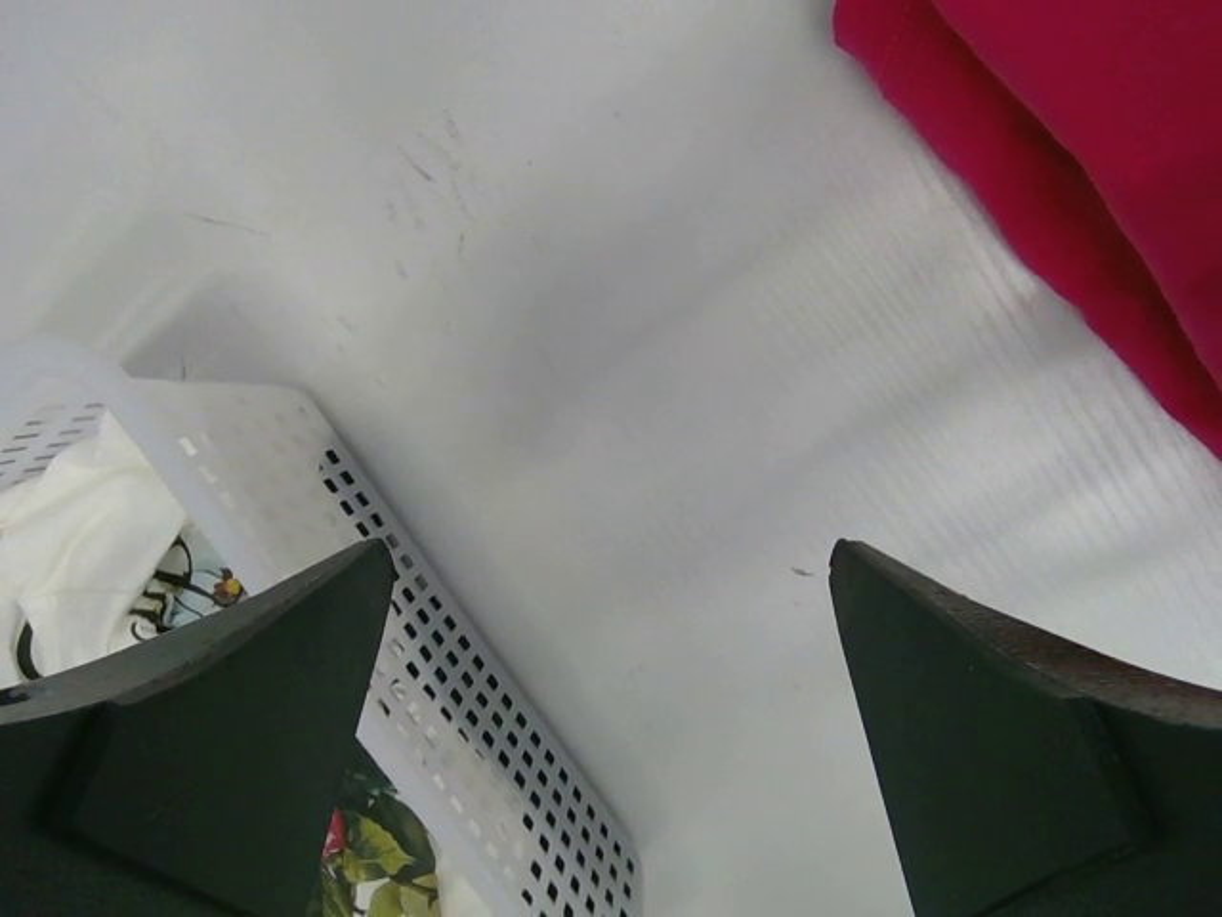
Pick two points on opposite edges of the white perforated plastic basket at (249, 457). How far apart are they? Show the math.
Actual span ≈ 30.5 cm
Edge pixels: (35, 340), (637, 859)
Span in pixels = √((637 - 35)² + (859 - 340)²) = 795 px
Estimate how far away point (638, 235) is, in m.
0.258
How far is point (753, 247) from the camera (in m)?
0.247
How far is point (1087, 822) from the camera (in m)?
0.068
